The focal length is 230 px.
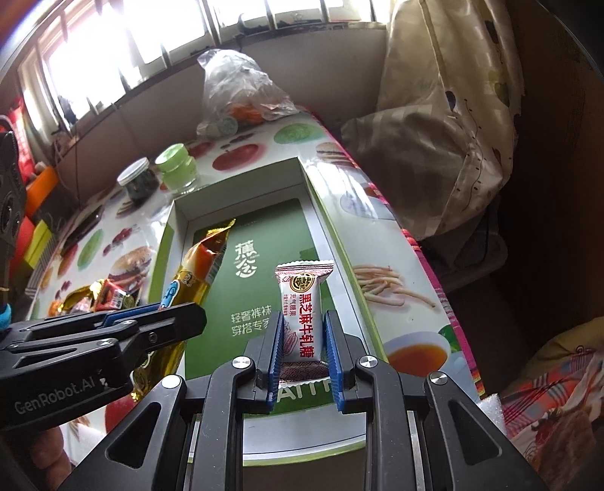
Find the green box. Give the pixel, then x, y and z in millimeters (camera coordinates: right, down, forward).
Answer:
(321, 234), at (17, -19, 196)

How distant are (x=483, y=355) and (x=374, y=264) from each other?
1.951 feet

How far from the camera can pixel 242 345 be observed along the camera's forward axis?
0.491 feet

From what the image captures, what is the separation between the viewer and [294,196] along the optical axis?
237 mm

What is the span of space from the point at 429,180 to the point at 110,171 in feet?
2.857

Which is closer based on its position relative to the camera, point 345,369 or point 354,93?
point 345,369

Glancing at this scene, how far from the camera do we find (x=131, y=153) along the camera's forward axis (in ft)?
1.613

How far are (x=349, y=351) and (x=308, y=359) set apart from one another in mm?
26

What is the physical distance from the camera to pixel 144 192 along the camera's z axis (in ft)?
1.105

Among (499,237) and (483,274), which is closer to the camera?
(499,237)

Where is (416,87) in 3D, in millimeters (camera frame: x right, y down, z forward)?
(295, -431, 419)

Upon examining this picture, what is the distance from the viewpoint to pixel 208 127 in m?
0.423

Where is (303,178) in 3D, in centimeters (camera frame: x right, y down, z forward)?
(0.3, -8.3, 23.4)

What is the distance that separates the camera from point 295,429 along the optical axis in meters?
0.109

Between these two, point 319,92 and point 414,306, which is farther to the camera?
point 319,92

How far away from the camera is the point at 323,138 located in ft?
1.061

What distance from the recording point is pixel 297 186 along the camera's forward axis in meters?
0.246

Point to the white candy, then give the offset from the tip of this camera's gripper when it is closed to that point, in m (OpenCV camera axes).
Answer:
(302, 313), offset (-0.001, -0.008, -0.014)

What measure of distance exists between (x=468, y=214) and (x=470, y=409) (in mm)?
464
